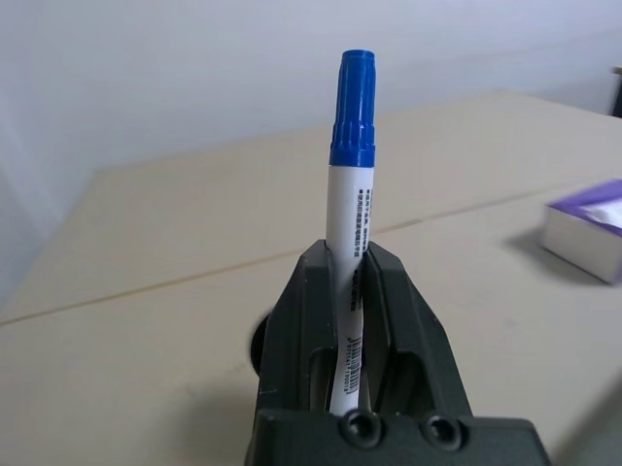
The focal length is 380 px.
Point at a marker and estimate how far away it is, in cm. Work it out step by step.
Location: (353, 149)
Edge pixels: (326, 231), (368, 234)
Size in pixels = sqrt((368 - 326)^2 + (234 - 231)^2) = 42 px
Physical size: about 1.3 cm
Depth = focal length * physical size / size in pixels = 380 * 1.3 / 42 = 11.8 cm
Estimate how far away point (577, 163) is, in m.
0.626
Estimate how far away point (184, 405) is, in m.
0.347
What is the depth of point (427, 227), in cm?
53.7
